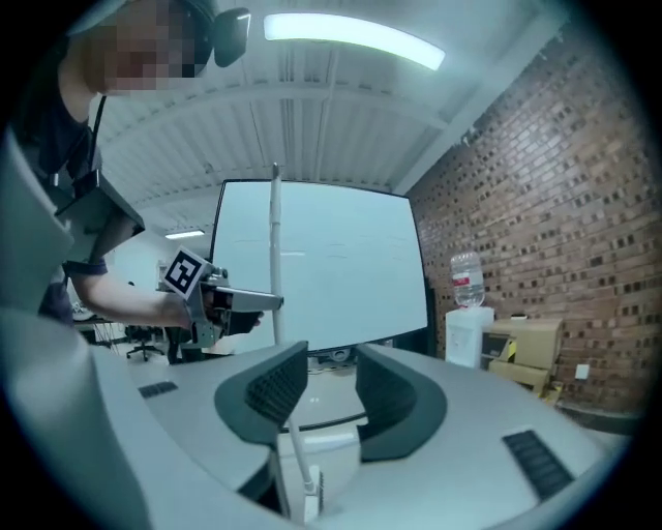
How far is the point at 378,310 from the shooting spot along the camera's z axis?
0.755 m

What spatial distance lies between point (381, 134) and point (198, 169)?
2697mm

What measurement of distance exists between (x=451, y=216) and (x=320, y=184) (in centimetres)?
142.6

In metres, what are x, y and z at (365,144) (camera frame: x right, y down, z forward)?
(0.473, -1.568, 1.740)

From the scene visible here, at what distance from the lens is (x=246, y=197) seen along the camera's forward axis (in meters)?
0.692

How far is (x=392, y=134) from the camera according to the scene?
5.063 ft

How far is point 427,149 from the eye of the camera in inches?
59.42

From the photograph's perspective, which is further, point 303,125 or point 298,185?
point 303,125

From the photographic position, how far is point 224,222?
64.3 centimetres

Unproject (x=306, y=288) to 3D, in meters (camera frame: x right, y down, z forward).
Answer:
(-0.102, 0.109, 0.685)

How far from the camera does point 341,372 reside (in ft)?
5.925

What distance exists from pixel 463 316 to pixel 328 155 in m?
2.378

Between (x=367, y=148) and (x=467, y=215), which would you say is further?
(x=367, y=148)

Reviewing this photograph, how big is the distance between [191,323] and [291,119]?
81.35 inches

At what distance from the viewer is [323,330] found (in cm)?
66.6

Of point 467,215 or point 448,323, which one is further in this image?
point 467,215

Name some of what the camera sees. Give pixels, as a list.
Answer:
- handle (276,249)

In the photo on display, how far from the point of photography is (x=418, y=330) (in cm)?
80.2
